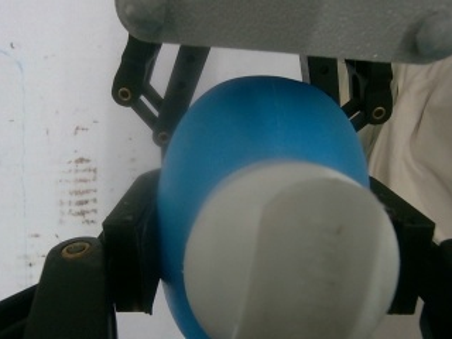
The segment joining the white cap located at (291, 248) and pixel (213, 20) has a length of 4.7 centimeters.
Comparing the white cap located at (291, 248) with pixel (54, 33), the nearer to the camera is the white cap located at (291, 248).
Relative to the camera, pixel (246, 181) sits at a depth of 6.0 centimeters.
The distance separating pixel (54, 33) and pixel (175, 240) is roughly 34.5 centimeters.
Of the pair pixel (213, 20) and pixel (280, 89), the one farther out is pixel (280, 89).
